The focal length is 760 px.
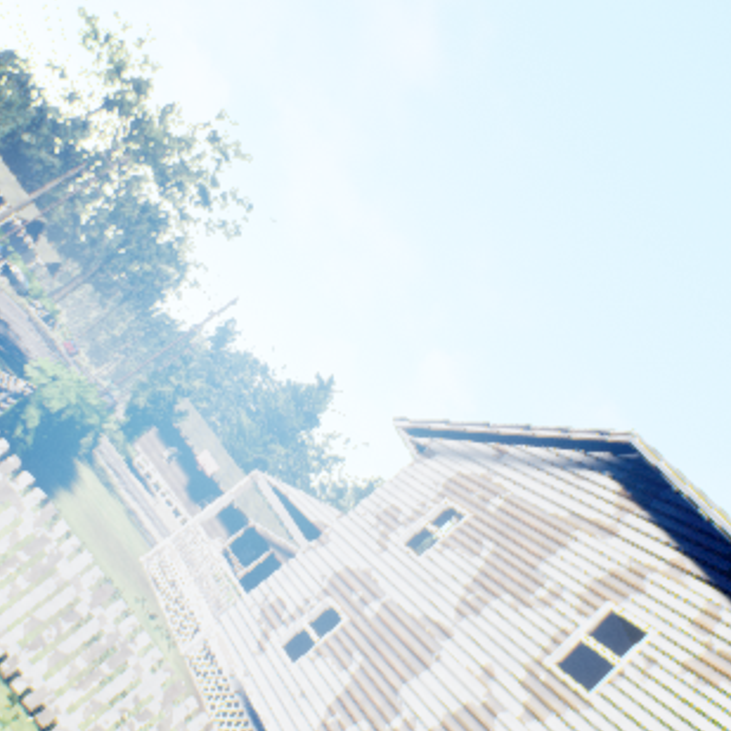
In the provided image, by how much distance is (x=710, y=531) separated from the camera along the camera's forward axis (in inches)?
553

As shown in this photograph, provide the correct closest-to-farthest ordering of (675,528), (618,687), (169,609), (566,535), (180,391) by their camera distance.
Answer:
(618,687), (675,528), (566,535), (169,609), (180,391)

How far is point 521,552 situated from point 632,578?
7.47ft

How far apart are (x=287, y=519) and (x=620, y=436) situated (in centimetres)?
1161

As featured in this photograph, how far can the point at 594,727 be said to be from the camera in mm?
12024

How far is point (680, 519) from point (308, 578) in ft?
26.6

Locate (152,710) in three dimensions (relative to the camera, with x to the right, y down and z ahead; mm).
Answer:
(-2072, 3312, 7183)

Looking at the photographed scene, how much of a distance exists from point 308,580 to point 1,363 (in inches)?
454

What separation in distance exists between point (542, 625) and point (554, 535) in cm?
213

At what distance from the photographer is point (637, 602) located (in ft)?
44.3

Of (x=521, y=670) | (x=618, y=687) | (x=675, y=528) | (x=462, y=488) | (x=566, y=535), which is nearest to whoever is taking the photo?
(x=618, y=687)

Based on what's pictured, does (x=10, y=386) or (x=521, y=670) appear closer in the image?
(x=10, y=386)

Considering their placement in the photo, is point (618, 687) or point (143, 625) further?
point (143, 625)

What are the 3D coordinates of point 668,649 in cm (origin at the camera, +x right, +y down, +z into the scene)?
(459, 439, 1256)

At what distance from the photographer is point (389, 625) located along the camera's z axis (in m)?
15.6

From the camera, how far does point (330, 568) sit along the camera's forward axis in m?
17.9

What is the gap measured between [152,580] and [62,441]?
6.24m

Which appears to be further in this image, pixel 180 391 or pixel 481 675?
pixel 180 391

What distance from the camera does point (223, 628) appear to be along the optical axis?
17.9 m

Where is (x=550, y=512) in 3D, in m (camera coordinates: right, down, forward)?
(3.66, 2.99, 16.19)

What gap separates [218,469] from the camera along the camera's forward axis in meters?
61.2

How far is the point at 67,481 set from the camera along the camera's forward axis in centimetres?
1908

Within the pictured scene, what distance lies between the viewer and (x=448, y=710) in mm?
13353
